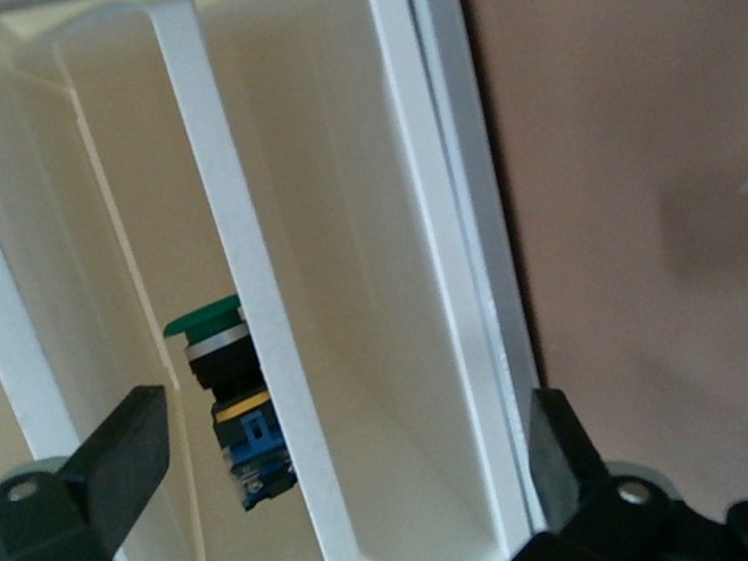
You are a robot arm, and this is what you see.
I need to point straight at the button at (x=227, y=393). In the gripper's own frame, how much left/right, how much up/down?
Left: 5.3 centimeters, down: 2.5 centimeters
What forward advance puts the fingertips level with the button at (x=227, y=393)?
7.6 centimeters
